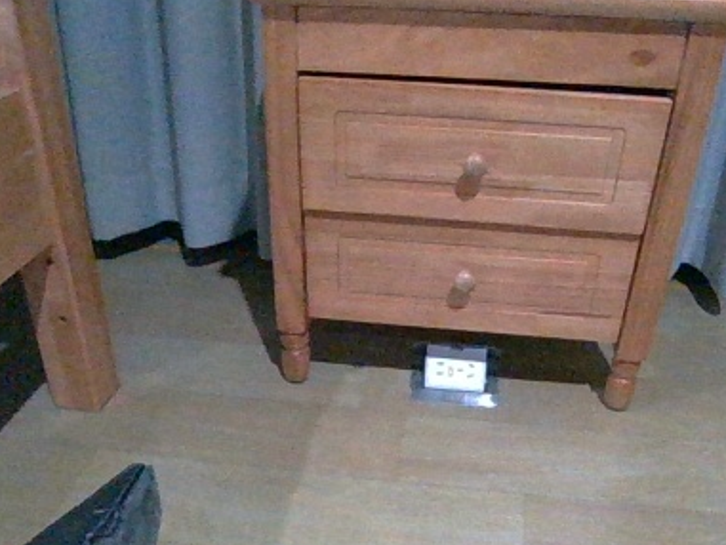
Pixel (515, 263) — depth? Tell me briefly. About 865 mm from the camera.
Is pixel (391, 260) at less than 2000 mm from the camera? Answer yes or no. Yes.
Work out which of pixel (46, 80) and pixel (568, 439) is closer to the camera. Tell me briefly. Pixel (46, 80), by the look of it.
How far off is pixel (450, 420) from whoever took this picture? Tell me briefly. It's roughly 933 mm from the lens.
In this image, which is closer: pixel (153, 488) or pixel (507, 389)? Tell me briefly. Pixel (153, 488) is in front.
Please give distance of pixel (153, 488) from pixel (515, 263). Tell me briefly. I get 793 mm.
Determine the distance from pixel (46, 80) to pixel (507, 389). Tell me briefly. ~641 mm
